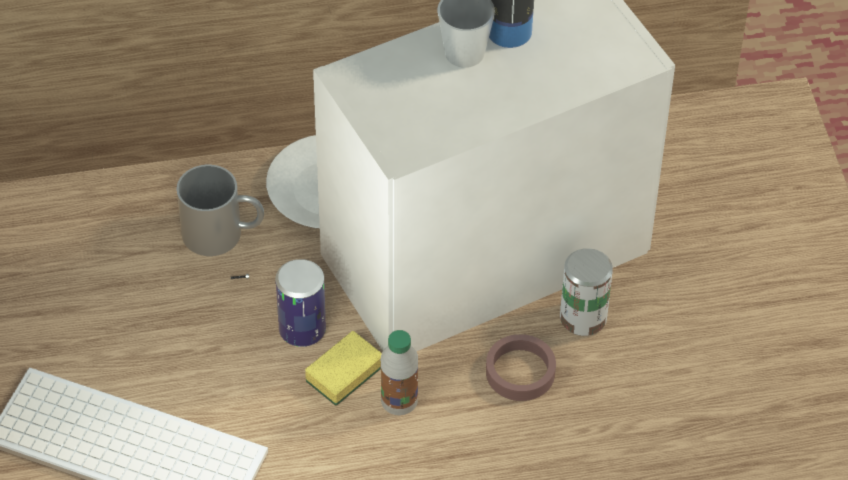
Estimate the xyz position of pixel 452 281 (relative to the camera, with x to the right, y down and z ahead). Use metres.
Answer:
(0.039, 0.056, 3.214)

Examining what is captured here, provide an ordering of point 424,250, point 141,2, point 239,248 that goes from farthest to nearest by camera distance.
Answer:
1. point 141,2
2. point 239,248
3. point 424,250

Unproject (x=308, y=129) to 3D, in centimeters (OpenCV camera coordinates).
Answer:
(-19.4, -18.6, 398.2)

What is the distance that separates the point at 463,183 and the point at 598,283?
28.1 centimetres

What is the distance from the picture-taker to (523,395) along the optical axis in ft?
10.619

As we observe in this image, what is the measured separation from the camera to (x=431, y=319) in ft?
10.686

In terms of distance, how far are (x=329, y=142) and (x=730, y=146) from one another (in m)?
0.698

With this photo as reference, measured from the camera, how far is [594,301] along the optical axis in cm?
325.1

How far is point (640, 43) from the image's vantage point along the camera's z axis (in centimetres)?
313.1

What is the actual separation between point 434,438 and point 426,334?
0.510ft

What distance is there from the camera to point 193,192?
3402mm

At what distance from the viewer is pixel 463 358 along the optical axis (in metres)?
3.291

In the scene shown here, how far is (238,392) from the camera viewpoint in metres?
3.252

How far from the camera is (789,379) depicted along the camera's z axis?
327.4cm

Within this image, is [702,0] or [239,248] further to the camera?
[702,0]

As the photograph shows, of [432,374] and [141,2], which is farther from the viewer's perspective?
[141,2]

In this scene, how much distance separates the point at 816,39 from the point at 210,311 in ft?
6.308
